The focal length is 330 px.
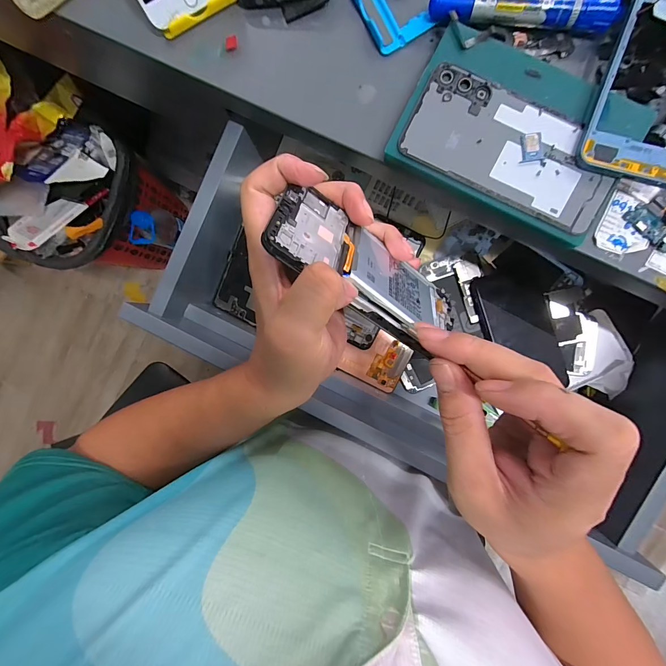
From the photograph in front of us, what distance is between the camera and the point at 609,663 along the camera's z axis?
24.6 centimetres

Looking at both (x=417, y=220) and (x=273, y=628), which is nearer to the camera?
(x=273, y=628)

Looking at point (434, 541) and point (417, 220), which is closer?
point (434, 541)

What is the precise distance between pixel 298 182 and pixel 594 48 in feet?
0.865

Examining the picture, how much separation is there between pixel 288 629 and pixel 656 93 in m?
0.429

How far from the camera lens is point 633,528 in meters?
0.320

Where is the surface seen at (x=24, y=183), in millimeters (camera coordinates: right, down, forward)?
(-587, -284, 636)

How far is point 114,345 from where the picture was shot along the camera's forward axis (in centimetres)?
106.6

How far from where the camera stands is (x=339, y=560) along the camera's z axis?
0.659ft

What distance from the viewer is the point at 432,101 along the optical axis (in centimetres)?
25.3

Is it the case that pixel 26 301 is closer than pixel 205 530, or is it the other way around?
pixel 205 530

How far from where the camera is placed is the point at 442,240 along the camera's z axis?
412 mm

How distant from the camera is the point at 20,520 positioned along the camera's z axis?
8.30 inches

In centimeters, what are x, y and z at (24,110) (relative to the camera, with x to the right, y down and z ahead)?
(-58.6, -42.4, 63.6)

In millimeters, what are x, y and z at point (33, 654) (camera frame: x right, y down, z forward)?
(-119, 128, 133)

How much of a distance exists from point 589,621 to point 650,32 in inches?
16.90

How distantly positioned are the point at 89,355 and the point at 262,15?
3.717ft

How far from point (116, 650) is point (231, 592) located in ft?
0.157

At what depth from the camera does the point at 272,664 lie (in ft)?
0.482

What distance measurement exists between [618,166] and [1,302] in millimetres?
1541

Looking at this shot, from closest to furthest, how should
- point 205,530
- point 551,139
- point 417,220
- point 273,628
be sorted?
point 273,628 < point 205,530 < point 551,139 < point 417,220

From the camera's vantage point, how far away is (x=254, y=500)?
0.215 meters

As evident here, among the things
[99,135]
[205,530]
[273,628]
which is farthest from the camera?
[99,135]
